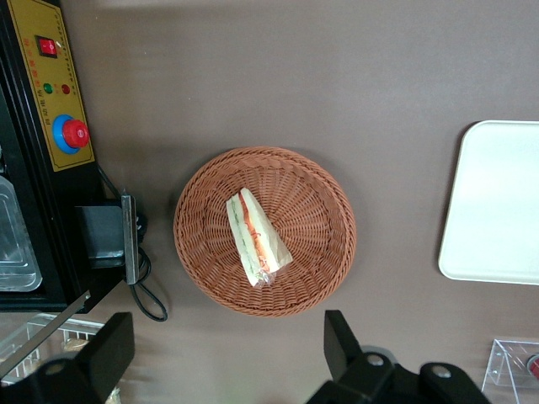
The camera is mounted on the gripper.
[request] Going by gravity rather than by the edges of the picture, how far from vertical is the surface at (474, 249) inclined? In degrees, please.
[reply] 89 deg
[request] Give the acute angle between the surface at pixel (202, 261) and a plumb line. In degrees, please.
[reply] 33 deg
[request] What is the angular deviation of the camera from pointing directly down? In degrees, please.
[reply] 18 deg
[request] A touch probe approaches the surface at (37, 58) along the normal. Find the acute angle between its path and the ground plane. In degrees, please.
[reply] 4 deg
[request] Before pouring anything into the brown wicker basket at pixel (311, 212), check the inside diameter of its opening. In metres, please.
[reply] 0.27 m
